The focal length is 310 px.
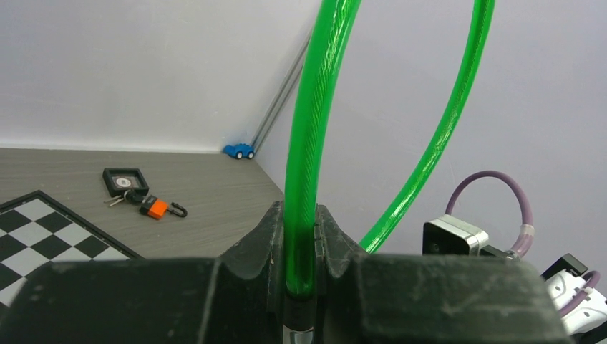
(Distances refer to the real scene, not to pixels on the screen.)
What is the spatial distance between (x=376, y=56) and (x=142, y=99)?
0.58 metres

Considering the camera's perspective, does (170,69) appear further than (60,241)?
Yes

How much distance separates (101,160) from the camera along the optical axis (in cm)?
66.3

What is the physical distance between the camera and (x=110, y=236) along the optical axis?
51.0 centimetres

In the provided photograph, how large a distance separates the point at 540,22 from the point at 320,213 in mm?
726

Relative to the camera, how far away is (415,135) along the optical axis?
746 mm

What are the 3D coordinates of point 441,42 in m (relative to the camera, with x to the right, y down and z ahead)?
(0.318, -0.300, 0.709)

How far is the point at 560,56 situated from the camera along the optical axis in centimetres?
58.0

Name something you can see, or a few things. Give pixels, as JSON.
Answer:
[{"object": "cable", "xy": [308, 158]}]

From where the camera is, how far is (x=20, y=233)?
0.44 metres

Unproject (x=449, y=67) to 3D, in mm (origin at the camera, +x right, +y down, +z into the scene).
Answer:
(332, -238, 698)

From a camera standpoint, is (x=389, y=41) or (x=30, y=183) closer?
(x=30, y=183)

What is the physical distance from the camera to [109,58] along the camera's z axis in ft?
2.00

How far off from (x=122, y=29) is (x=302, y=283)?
2.210 ft

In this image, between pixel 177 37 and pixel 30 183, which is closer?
pixel 30 183

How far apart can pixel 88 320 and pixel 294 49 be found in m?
0.95

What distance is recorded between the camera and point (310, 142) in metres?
0.10

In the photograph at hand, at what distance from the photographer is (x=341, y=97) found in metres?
0.87
